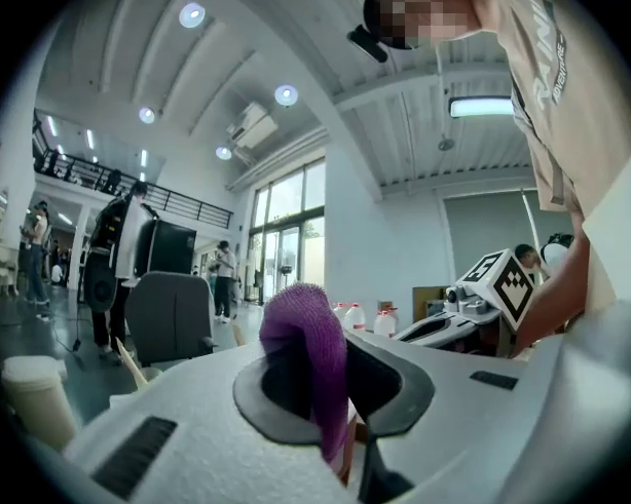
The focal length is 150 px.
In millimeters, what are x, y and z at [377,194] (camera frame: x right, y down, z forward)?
(1137, -1068, 2660)

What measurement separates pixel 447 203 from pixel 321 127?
136.24 inches

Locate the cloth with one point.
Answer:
(310,343)

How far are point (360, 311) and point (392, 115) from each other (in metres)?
2.573

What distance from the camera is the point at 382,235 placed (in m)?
2.786

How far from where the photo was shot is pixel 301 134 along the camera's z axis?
4016mm

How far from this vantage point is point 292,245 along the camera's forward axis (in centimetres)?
432.8

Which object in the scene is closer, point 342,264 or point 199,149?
point 342,264

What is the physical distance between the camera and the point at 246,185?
5851 mm

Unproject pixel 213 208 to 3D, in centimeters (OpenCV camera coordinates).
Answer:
(-411.4, -173.1, 560.0)

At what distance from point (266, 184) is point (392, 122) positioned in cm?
514.6

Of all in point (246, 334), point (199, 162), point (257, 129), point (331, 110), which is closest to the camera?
point (331, 110)

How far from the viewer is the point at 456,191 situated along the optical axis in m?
2.097

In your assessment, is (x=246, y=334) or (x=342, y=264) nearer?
(x=246, y=334)

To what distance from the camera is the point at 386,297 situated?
254.9 centimetres

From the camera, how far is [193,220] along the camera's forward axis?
4.879 meters

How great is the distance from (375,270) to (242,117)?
5611 mm

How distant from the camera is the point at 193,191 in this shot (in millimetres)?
4892
